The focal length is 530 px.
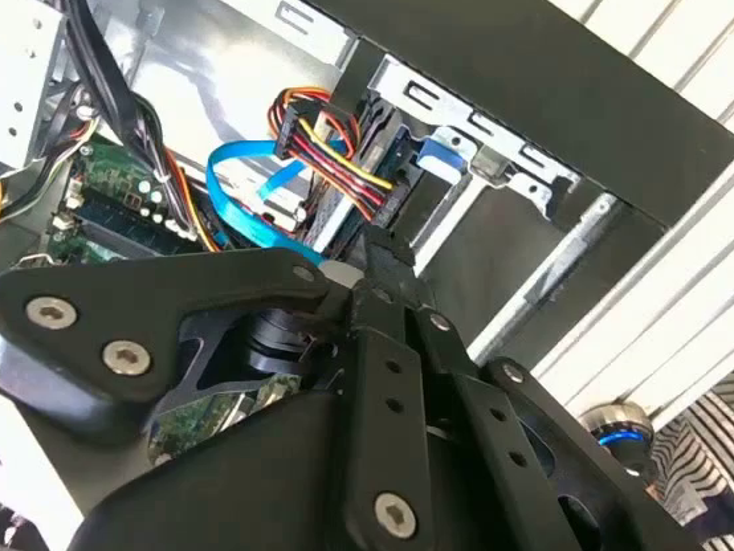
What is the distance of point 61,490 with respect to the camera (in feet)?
0.204

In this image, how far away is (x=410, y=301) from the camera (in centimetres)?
14.6

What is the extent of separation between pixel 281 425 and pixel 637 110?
13.9cm

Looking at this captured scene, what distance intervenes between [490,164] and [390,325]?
8.4 cm

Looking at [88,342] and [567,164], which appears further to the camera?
[567,164]

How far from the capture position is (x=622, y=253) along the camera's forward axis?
0.182 metres

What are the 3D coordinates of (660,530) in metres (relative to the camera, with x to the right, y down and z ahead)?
(0.051, 0.045, 0.092)

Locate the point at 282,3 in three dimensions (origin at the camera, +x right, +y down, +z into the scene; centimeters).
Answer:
(-2.3, -7.4, 14.3)

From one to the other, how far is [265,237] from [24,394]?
12.4 centimetres

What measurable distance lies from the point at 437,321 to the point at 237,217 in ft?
0.280

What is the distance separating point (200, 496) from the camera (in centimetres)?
6.3

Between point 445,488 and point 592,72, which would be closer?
point 445,488

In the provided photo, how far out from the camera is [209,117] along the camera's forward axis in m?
0.326

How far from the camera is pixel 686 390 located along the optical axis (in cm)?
43.8

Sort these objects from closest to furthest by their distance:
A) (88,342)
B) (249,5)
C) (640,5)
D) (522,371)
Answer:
(88,342), (522,371), (249,5), (640,5)

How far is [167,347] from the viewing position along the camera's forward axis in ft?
0.253

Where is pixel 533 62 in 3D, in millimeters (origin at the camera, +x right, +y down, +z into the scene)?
(46, -59, 149)

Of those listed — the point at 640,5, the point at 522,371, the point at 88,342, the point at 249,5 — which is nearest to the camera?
the point at 88,342

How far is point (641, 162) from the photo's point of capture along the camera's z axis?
16.3cm

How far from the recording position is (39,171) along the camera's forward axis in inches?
12.90

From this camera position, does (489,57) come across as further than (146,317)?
Yes

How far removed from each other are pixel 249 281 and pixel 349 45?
0.083 m

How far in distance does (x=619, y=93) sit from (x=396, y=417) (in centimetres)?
12.3
